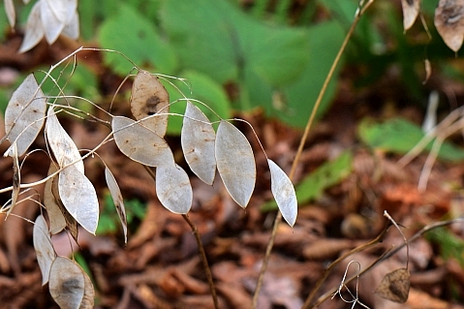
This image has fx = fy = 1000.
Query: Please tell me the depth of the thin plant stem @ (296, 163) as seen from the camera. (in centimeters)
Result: 77 centimeters
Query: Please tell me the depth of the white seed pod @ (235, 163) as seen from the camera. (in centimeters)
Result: 61 centimeters
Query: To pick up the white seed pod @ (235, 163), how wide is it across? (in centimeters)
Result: 2 centimeters
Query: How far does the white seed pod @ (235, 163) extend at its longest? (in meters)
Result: 0.05 meters
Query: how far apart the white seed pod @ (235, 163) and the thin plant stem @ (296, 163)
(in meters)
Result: 0.18 meters
